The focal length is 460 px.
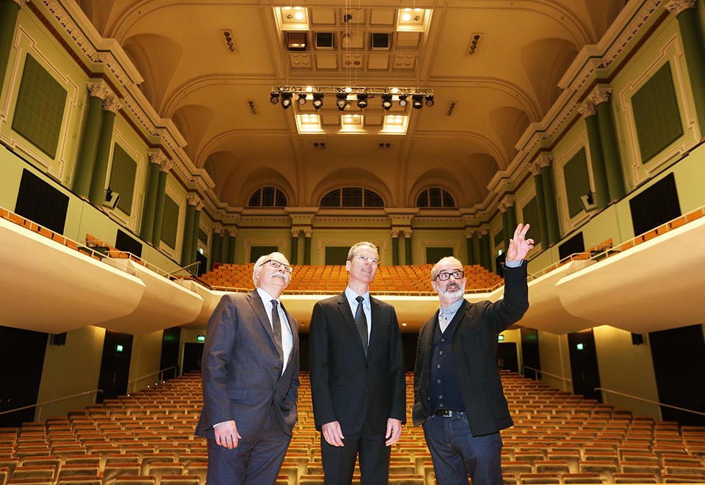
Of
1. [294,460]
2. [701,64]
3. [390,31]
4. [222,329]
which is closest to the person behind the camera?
[222,329]

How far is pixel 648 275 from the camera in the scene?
6332mm

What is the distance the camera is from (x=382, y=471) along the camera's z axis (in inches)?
88.6

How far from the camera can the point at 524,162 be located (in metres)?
15.4

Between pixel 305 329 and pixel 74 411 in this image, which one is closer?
pixel 74 411

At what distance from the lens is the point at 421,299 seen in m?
12.1

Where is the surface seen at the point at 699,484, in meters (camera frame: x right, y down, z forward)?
(1.69, 1.18, 2.25)

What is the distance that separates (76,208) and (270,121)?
8354 mm

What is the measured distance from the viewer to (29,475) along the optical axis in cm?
395

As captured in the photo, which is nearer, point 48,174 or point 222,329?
point 222,329

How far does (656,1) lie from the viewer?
359 inches

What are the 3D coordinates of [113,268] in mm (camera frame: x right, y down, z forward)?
(-3817, 422, 7344)

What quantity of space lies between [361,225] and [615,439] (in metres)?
15.8

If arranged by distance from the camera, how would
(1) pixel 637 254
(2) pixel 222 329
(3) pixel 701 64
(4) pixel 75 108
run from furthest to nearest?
1. (4) pixel 75 108
2. (3) pixel 701 64
3. (1) pixel 637 254
4. (2) pixel 222 329

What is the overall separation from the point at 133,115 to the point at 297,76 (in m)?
4.84

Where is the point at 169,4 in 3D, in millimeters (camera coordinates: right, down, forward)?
(-4545, -5920, 11406)

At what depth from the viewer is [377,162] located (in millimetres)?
20031

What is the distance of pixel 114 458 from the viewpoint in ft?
15.4

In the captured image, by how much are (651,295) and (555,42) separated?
28.8 feet

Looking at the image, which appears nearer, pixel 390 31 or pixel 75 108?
pixel 75 108

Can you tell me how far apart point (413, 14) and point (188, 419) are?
10.8m

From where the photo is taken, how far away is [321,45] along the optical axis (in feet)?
43.2

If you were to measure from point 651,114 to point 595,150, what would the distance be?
178 centimetres
